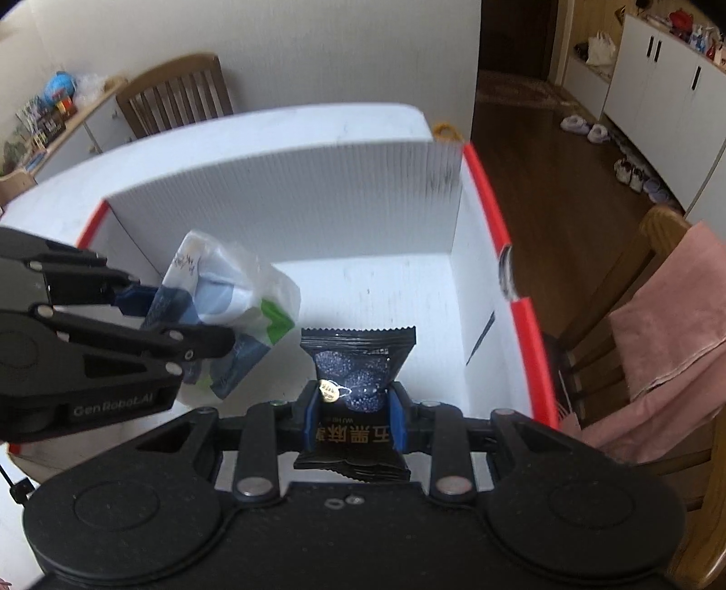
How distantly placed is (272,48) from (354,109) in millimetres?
776

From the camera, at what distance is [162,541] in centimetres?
3.7

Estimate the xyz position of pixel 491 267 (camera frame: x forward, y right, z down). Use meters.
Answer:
(0.156, 0.066, -0.021)

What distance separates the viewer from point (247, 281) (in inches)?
6.44

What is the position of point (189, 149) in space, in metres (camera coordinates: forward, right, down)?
(0.429, -0.254, -0.246)

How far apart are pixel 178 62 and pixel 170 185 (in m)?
1.055

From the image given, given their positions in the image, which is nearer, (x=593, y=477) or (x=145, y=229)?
(x=593, y=477)

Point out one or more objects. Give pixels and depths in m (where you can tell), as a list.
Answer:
- pink cloth (672, 318)
- dark packet (356, 363): 0.141 m
- pouch (227, 300): 0.162 m

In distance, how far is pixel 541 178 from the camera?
1.421 metres

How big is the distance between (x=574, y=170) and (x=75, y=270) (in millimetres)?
2021

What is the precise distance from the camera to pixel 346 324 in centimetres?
25.1

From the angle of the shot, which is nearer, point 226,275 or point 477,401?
point 226,275

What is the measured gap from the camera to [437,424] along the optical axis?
0.085 meters

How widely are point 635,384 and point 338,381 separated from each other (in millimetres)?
425

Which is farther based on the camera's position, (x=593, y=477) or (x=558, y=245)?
(x=558, y=245)

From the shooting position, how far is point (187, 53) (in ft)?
2.670

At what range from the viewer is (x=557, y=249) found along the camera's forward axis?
1184 mm

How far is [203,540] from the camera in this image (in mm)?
40
